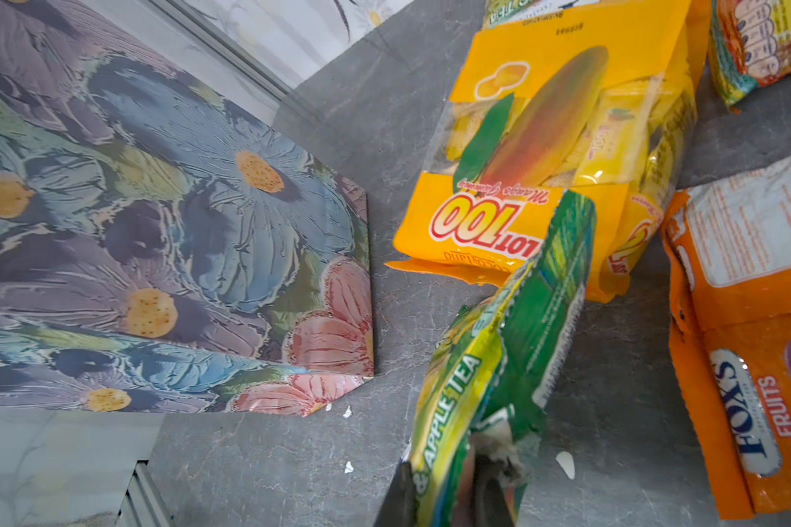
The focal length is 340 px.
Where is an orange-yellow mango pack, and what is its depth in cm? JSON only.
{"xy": [568, 111], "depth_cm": 17.5}
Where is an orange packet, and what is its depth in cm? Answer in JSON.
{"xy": [789, 240], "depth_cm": 12.9}
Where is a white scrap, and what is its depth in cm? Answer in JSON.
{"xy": [565, 459], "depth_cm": 18.0}
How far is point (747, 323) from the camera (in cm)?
13.4
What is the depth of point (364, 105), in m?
0.461
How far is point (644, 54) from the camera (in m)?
0.156
